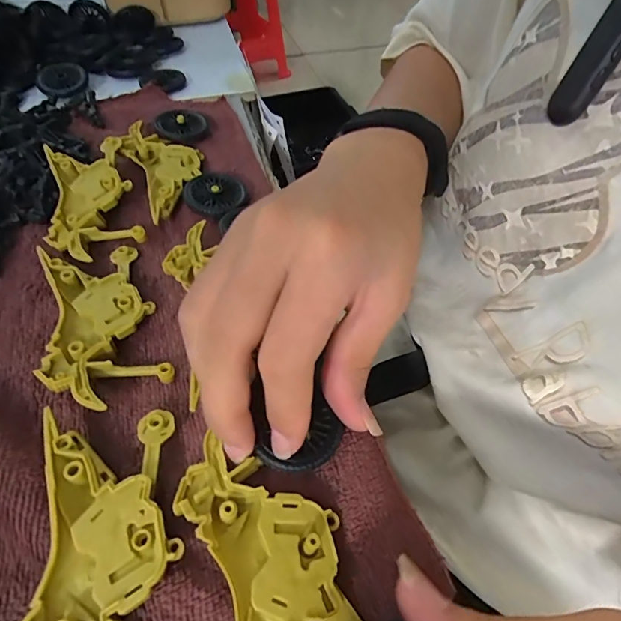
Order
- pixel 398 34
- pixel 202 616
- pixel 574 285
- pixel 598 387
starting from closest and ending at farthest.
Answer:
1. pixel 202 616
2. pixel 598 387
3. pixel 574 285
4. pixel 398 34

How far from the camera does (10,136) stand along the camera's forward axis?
27.9cm

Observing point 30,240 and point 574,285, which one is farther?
point 30,240

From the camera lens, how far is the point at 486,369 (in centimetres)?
21.3

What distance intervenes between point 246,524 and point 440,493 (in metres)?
0.152

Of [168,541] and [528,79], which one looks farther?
[528,79]

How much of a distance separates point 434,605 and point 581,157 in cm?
17.5

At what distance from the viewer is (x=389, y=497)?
0.533 ft

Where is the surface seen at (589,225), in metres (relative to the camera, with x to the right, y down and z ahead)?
(0.118, -0.036, 0.181)

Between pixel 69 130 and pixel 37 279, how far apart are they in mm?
140

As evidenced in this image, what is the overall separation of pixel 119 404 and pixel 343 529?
0.345 feet

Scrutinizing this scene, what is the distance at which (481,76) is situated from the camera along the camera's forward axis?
274mm

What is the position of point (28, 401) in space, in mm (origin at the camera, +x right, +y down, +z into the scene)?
(-123, 39, 185)

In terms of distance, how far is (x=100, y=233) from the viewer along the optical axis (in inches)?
9.35

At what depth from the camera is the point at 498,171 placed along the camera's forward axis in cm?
21.1

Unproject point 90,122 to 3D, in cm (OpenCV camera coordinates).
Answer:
(-16.5, -14.1, 31.4)

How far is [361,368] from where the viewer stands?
6.55 inches

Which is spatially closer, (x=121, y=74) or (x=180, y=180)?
(x=180, y=180)

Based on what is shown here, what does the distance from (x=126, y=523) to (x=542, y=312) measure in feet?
0.654

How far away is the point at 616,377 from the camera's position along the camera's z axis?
0.167 meters

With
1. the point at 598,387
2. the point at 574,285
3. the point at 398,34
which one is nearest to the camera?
the point at 598,387

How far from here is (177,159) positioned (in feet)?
0.923

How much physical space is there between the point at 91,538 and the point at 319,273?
116 mm
